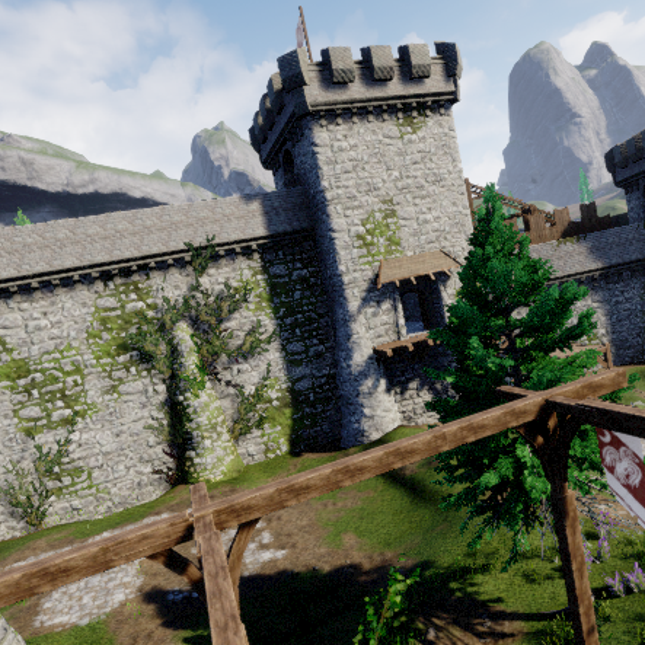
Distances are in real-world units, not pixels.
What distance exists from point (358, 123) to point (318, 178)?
4.22 m

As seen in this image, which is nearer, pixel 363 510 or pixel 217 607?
pixel 217 607

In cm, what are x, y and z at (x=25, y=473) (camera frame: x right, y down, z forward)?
(-1604, 818, 2522)

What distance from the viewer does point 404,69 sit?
28220 millimetres

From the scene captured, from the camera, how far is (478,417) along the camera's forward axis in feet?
25.5

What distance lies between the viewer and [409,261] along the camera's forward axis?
2868 centimetres

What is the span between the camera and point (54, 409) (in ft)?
84.1

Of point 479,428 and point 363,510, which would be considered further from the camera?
point 363,510

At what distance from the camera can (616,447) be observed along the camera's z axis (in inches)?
303

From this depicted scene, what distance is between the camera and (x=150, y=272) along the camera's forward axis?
27.1m

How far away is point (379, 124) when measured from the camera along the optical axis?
92.8ft

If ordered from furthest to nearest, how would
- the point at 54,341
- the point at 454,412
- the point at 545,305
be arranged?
the point at 54,341, the point at 454,412, the point at 545,305

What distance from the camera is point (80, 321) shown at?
26046mm

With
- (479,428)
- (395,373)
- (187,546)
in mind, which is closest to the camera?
(479,428)

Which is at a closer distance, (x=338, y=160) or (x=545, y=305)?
(x=545, y=305)

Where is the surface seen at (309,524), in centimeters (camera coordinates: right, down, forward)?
(-59, 918, 2093)

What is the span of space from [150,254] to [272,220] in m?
7.43

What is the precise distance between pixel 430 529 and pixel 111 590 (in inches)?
491

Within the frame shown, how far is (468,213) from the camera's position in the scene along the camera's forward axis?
30231mm

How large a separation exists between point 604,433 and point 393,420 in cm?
2068

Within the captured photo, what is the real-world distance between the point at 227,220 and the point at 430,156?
1319 cm

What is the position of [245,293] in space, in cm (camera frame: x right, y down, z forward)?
(-470, -177, 2854)

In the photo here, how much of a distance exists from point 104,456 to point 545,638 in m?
23.4
